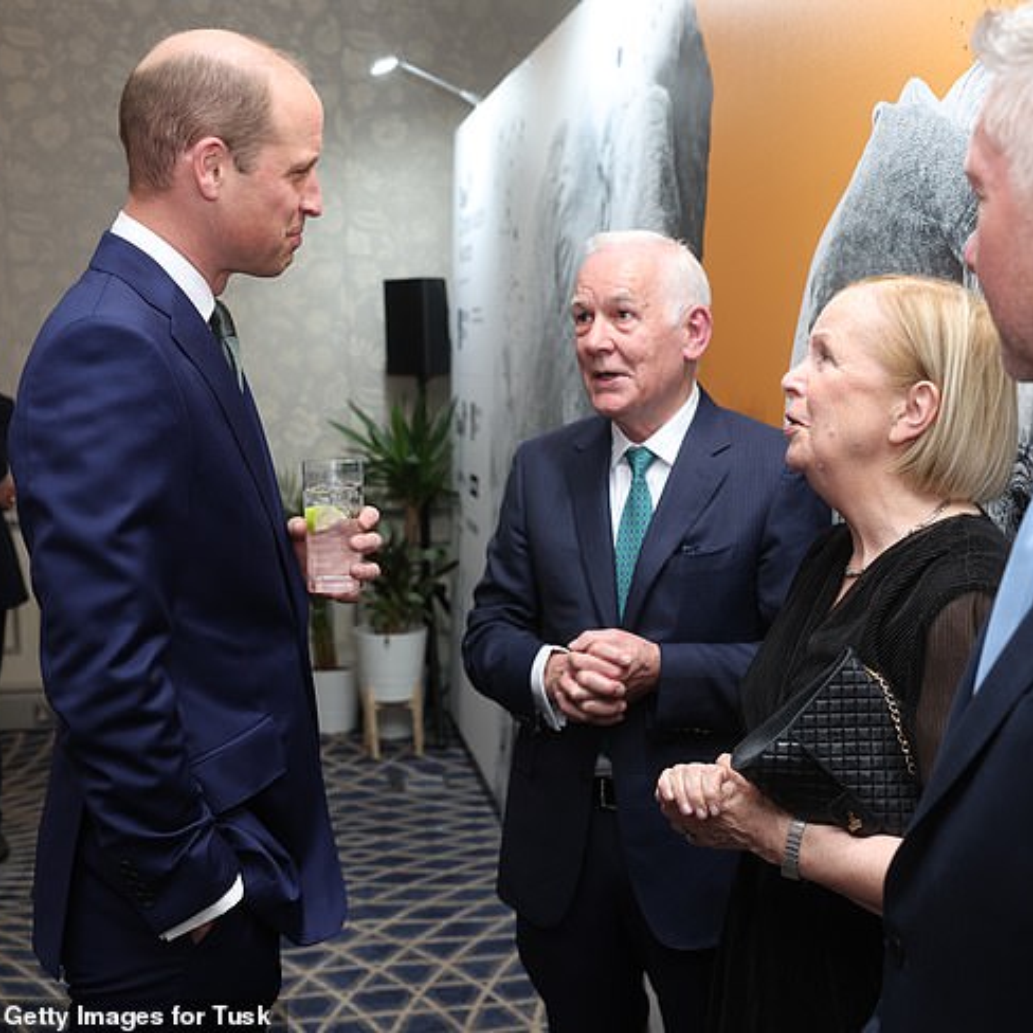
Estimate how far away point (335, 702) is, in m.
6.156
